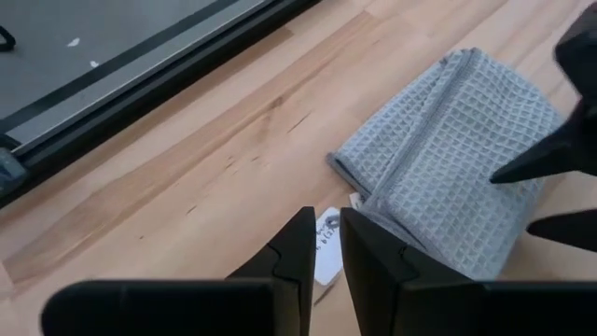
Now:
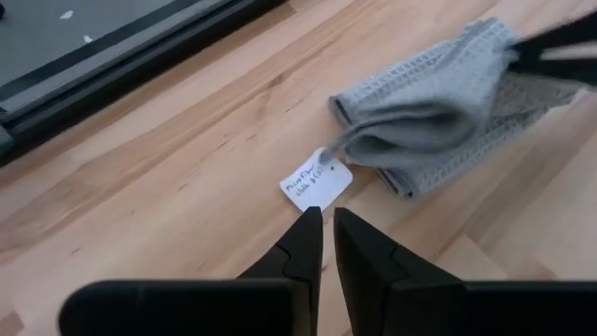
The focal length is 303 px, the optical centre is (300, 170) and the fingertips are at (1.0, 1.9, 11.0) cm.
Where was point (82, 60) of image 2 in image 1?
[88, 85]
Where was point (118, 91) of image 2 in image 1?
[131, 116]
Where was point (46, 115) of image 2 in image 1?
[60, 144]
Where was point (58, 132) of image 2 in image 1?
[70, 161]
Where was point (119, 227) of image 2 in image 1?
[130, 252]
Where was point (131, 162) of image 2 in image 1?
[140, 188]
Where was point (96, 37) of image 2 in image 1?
[102, 62]
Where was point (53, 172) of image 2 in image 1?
[66, 201]
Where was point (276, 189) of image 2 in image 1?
[280, 210]
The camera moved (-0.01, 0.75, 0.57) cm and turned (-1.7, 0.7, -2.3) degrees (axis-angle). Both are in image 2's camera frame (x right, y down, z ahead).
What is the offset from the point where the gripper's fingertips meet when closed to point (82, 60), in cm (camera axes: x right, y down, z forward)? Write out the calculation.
Same point in image 1: (88, 85)
Lens distortion: small
Without the rotation = (88, 85) rotated by (1.7, -0.7, 2.3) degrees = (84, 66)
Shift in y = 66 - 60 = 6 px, too small to triangulate
Estimated depth ≈ 23.0 cm
Right of the camera ≈ -16.8 cm
Down from the camera ≈ -8.5 cm
Offset = (right, down, depth) - fingertips = (-16.8, -8.5, 23.0) - (1.0, 1.9, 11.0) = (-17.8, -10.4, 12.0) cm
Would closing now pinch that exact spot? no
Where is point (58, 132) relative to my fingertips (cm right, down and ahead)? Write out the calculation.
Same point in image 1: (70, 161)
Lens distortion: small, but there's too little parallax to triangulate reliably
Estimated depth ≈ 22.0 cm
Right of the camera ≈ -17.9 cm
Down from the camera ≈ -2.9 cm
Offset = (right, down, depth) - fingertips = (-17.9, -2.9, 22.0) - (1.0, 1.9, 11.0) = (-18.9, -4.8, 11.0) cm
Would closing now pinch that exact spot? no
